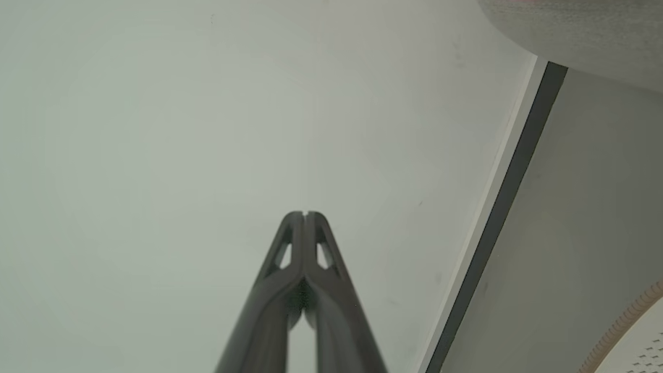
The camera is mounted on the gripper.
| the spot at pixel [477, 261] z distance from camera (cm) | 83 |
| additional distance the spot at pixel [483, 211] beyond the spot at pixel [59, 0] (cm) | 26 |
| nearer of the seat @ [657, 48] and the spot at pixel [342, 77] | seat @ [657, 48] |
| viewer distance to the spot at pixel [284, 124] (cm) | 64 |
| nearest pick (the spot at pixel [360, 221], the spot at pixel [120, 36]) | spot at pixel [120, 36] |
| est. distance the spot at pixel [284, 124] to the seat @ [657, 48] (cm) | 51 |
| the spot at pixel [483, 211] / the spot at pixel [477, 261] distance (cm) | 14 |
